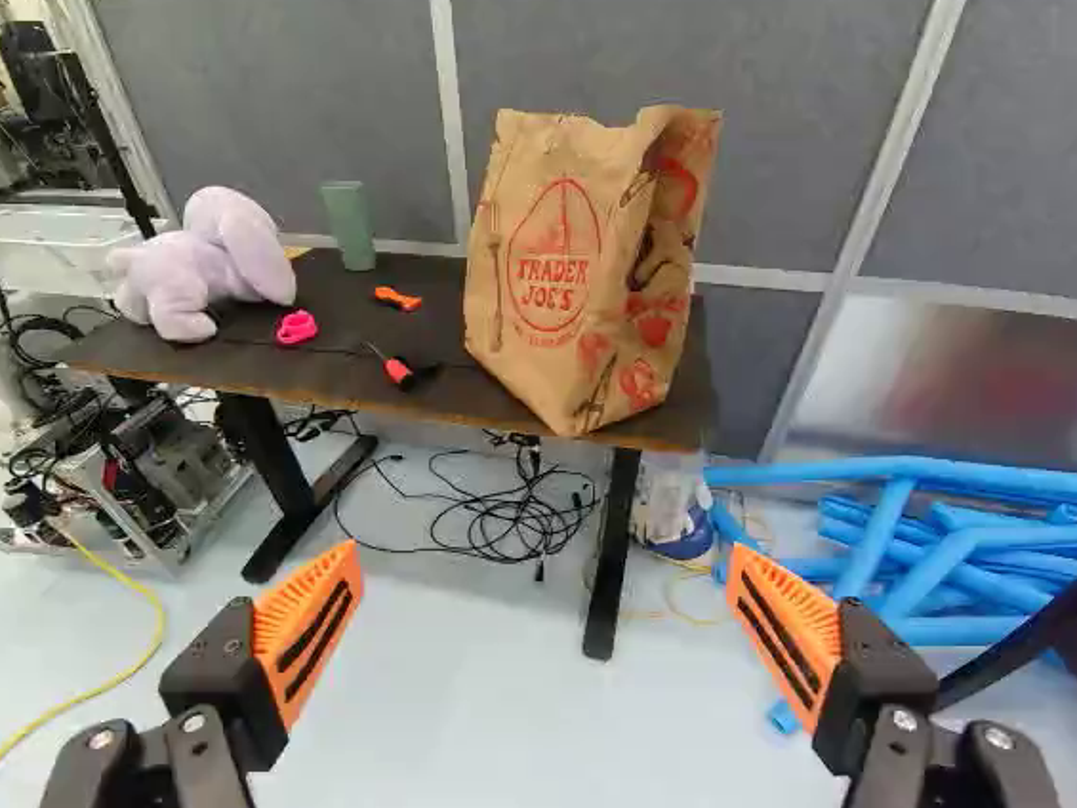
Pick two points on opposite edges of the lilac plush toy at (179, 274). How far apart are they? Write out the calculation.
Actual size ≈ 31.0 cm
Edges: (115, 302), (280, 231)
Size in the image = sqrt((280 - 115)^2 + (302 - 231)^2) = 180 px
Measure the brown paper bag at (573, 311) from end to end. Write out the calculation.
Actual size ≈ 34.7 cm
Edges: (554, 432), (603, 123)
Size in the image = sqrt((603 - 554)^2 + (432 - 123)^2) = 313 px
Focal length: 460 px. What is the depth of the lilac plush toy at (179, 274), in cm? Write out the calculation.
Distance = focal length * actual size / size in the image = 460 * 31.0 / 180 = 79.2 cm
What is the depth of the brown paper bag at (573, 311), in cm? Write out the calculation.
Distance = focal length * actual size / size in the image = 460 * 34.7 / 313 = 51.0 cm
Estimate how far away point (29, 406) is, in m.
0.917
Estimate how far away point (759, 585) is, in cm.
15.5
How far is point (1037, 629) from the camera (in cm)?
70.0
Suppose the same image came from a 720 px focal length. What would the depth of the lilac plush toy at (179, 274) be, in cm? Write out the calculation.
Distance = focal length * actual size / size in the image = 720 * 31.0 / 180 = 124.0 cm
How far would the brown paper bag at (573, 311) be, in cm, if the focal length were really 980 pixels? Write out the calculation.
Distance = focal length * actual size / size in the image = 980 * 34.7 / 313 = 108.6 cm
